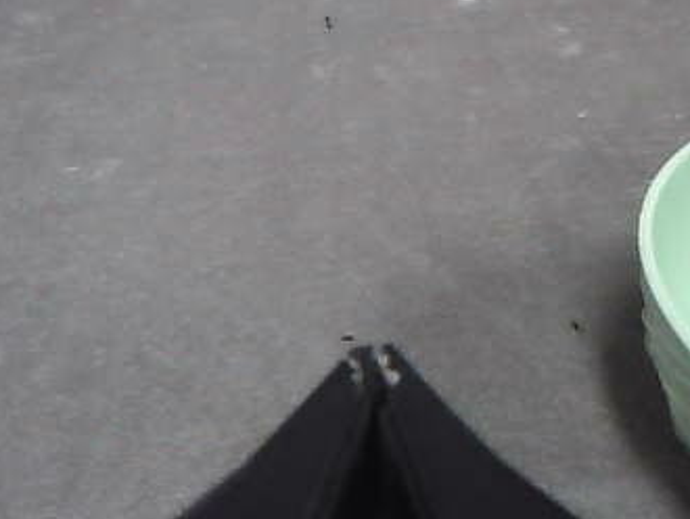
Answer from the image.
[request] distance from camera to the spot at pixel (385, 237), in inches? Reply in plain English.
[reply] Looks like 13.9 inches.
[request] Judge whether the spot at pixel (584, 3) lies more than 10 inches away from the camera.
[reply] Yes
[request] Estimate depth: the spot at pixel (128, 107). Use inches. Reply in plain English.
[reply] About 17.9 inches.
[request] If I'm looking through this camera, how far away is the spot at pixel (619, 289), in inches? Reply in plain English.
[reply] That's 12.6 inches.
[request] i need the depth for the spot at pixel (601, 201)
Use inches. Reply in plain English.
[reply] Depth: 14.1 inches.
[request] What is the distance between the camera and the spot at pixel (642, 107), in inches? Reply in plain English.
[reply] I'd say 16.2 inches.
